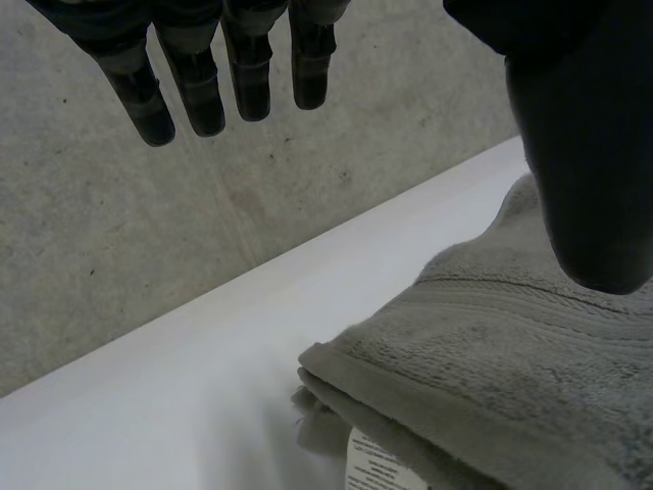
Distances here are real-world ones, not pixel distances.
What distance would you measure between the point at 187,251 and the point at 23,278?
206 mm

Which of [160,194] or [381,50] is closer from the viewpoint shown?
[160,194]

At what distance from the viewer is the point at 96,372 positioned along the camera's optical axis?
48.9 cm

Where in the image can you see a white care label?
[374, 470]

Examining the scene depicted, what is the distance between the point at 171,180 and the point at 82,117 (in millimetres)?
135

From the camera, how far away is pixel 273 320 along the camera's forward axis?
453 millimetres

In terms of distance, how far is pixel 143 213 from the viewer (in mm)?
572

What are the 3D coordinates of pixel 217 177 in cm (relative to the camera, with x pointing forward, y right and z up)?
(61.2, -16.8, 10.9)

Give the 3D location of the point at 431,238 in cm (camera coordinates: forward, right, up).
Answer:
(52.2, 13.5, 1.3)

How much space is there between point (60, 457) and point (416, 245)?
42.6 centimetres

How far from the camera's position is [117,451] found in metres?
0.316

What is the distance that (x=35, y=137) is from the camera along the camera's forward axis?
0.508m

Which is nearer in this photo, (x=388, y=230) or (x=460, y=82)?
(x=388, y=230)

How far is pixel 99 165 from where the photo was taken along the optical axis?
54.2 cm

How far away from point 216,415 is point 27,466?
0.604 feet

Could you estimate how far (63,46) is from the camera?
1.680 ft

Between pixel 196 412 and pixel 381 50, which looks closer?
pixel 196 412

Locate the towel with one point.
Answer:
[491, 377]

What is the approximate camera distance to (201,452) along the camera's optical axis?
0.932 ft
